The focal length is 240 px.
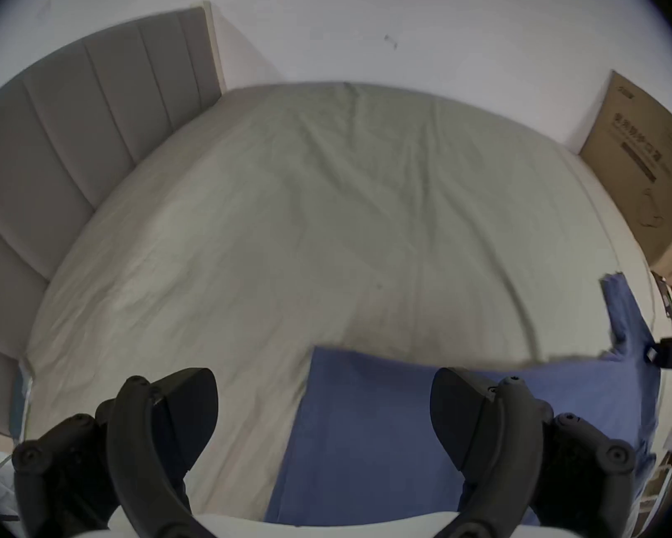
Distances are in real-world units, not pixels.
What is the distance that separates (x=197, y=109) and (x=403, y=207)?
0.676 metres

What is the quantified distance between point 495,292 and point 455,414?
0.608 feet

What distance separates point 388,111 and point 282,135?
262 mm

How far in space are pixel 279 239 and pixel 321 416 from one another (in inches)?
6.77

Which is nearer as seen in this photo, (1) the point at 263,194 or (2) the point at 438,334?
(2) the point at 438,334

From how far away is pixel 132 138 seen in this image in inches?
13.08

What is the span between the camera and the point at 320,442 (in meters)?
0.141

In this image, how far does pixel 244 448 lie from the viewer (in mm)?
134

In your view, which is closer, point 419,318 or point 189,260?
point 419,318

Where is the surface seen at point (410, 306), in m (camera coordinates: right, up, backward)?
(0.066, -0.034, -0.203)

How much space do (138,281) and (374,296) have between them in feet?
0.854

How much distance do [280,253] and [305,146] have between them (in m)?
0.218

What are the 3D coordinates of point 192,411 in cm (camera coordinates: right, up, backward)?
(-5.3, -5.4, -6.7)

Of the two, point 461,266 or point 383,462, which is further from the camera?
point 461,266

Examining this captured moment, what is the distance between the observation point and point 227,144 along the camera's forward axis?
36.6 cm

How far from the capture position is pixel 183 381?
0.067m

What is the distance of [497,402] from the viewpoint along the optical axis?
0.055m

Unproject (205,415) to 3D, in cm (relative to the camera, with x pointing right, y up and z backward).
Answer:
(-5.3, -6.1, -7.6)

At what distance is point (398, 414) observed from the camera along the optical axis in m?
0.152

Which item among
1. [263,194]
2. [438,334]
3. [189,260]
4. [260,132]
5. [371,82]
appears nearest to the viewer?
[438,334]

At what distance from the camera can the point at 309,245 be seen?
0.779ft

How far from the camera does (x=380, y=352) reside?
0.181 m

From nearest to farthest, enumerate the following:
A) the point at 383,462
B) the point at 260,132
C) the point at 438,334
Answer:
1. the point at 383,462
2. the point at 438,334
3. the point at 260,132
